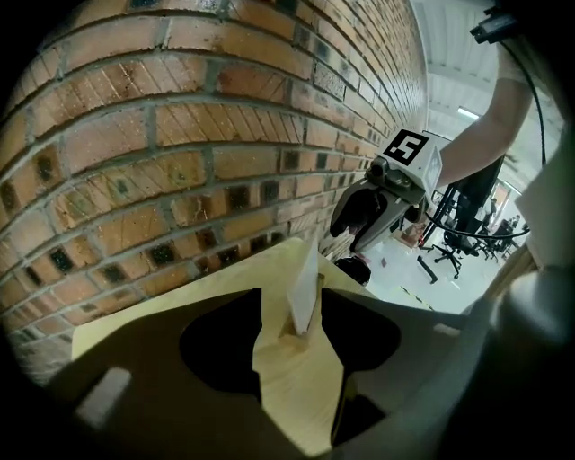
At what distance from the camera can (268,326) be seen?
0.182 m

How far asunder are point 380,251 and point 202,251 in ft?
3.924

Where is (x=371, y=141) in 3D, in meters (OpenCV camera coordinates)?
(0.328, -0.342, 0.442)

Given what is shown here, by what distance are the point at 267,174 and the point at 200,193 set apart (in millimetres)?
118

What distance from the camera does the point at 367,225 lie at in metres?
0.172

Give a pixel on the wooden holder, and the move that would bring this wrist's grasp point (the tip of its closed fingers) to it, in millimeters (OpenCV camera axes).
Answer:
[292, 337], offset (-4, 115, 62)

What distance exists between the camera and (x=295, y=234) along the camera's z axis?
0.403 metres

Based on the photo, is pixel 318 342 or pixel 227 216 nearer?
pixel 318 342

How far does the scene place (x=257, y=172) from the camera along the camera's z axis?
0.723ft

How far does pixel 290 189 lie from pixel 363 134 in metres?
0.352

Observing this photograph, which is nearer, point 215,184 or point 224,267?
point 215,184

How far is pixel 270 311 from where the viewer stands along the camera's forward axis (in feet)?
0.670

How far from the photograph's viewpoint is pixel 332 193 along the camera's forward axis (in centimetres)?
43.4

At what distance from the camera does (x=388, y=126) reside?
491mm

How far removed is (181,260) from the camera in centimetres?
19.9

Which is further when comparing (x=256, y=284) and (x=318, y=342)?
(x=256, y=284)

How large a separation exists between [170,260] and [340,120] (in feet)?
1.554

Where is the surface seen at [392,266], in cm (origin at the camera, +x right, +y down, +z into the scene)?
(94.7, 36.8, 105.4)
